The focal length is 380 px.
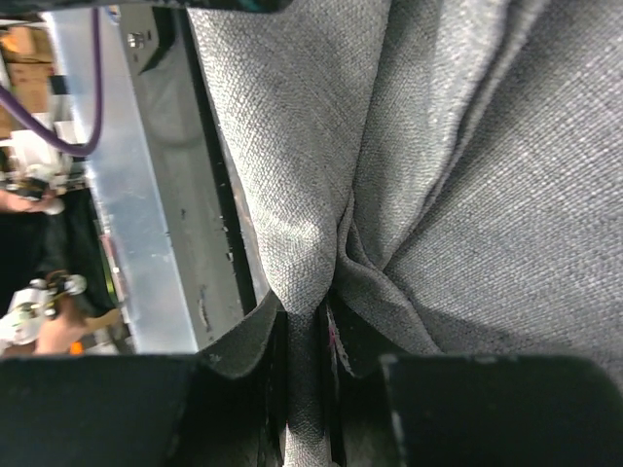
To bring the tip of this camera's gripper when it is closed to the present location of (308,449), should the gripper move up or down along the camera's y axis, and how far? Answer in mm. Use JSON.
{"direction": "down", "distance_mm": 42}

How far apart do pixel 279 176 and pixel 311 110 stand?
20 millimetres

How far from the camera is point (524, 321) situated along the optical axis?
93mm

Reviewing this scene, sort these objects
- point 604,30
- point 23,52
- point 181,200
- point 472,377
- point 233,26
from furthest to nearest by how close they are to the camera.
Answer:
point 23,52 → point 181,200 → point 233,26 → point 604,30 → point 472,377

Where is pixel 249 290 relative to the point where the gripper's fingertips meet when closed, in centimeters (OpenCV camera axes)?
(-3.5, 1.4, 8.6)

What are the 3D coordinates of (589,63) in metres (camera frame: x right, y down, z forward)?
(0.051, -0.031, 0.069)

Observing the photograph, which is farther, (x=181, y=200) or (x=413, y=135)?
(x=181, y=200)

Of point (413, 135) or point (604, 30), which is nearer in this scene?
point (604, 30)

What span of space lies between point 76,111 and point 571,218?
0.700m

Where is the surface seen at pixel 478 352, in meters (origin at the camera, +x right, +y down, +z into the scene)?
(0.047, 0.033, 0.105)

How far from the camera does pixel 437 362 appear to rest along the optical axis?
34mm

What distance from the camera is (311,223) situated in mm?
103

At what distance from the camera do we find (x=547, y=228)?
0.083 metres

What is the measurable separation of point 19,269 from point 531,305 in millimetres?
1057

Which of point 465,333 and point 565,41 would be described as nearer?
point 565,41

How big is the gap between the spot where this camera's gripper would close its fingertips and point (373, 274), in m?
0.040

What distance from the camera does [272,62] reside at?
94mm

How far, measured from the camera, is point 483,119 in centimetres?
8.6

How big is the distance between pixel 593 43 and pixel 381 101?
0.159ft

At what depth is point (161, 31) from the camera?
0.714 feet

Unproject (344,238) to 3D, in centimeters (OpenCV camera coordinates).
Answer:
(1.1, 0.1, 11.7)

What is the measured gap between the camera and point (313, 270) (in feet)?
0.345

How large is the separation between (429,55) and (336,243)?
2.12 inches

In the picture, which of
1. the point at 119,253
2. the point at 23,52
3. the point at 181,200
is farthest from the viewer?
the point at 23,52

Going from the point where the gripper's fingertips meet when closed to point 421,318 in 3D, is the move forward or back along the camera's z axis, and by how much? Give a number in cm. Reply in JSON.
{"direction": "back", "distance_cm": 3.1}

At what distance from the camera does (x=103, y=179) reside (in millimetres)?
535
